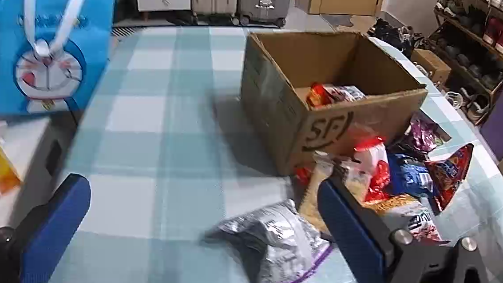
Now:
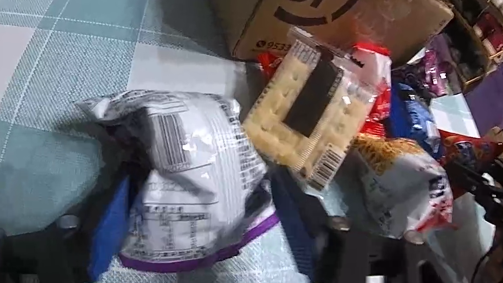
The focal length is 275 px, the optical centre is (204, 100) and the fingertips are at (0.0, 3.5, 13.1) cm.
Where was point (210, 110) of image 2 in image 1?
[284, 212]
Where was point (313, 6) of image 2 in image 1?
[323, 138]
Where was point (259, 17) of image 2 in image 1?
[293, 154]
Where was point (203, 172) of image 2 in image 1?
[290, 239]
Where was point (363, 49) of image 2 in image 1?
[360, 149]
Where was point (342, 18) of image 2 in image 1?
[343, 136]
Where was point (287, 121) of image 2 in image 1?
[319, 209]
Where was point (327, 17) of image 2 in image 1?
[333, 139]
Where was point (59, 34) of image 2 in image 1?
[173, 181]
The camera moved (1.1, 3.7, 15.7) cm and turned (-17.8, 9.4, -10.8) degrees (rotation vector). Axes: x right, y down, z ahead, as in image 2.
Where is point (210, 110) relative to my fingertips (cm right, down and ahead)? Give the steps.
Match in image 1: (284, 212)
Lens distortion: too large to triangulate
Estimated depth: about 12.5 cm
Right of the camera = (x - centre x) * depth / focal length = (210 - 204) * 12.5 / 275 = 0.3 cm
Down from the camera = (y - centre y) * depth / focal length = (110 - 100) * 12.5 / 275 = 0.5 cm
From the fingertips = (right, down, depth) - fingertips = (0.3, 0.5, 12.5) - (0.0, 3.5, 13.1) = (0.3, -3.0, -0.6) cm
Is that point where the fingertips would close? no
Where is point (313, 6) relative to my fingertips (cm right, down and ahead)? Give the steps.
Match in image 1: (323, 138)
Lens distortion: too large to triangulate
Estimated depth: about 18.0 cm
Right of the camera: about 7.9 cm
Down from the camera: about -6.8 cm
From the fingertips = (right, down, depth) - fingertips = (7.9, -6.8, 18.0) - (0.0, 3.5, 13.1) = (7.9, -10.3, 4.9) cm
Is that point where the fingertips would close? no
